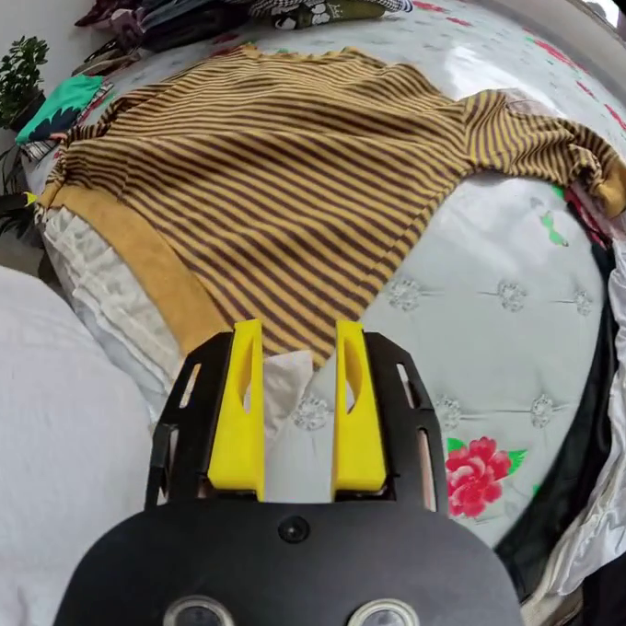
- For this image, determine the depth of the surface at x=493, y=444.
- Roughly 0.185 m
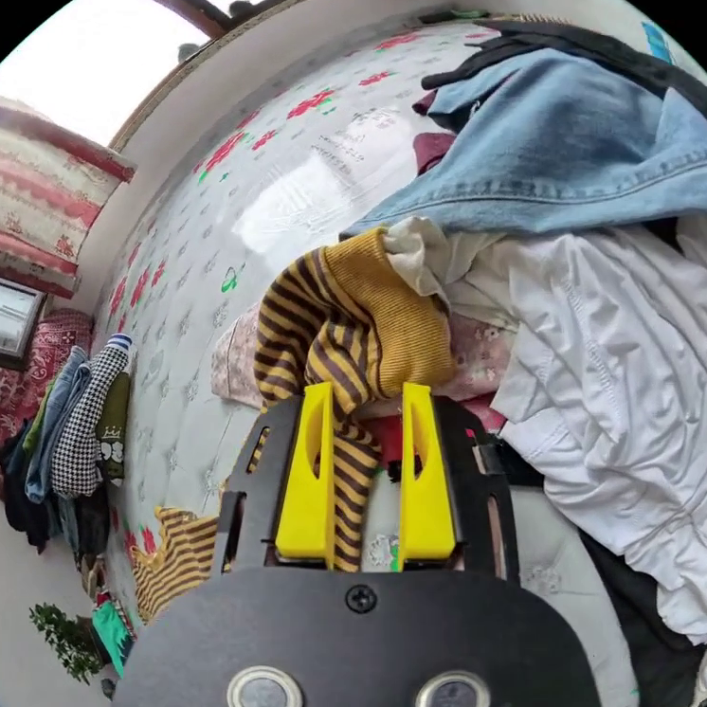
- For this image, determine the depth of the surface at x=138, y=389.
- Roughly 0.512 m
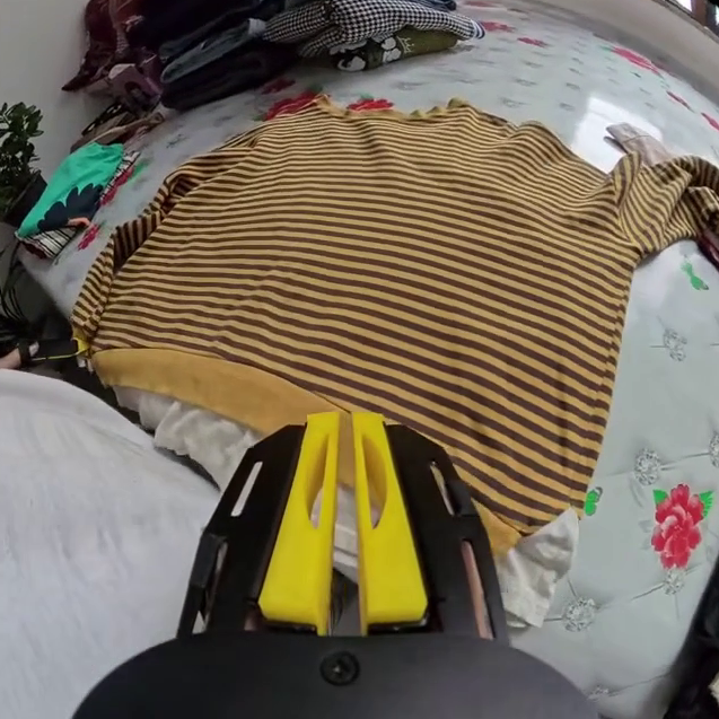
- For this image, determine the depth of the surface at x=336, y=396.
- Roughly 0.286 m
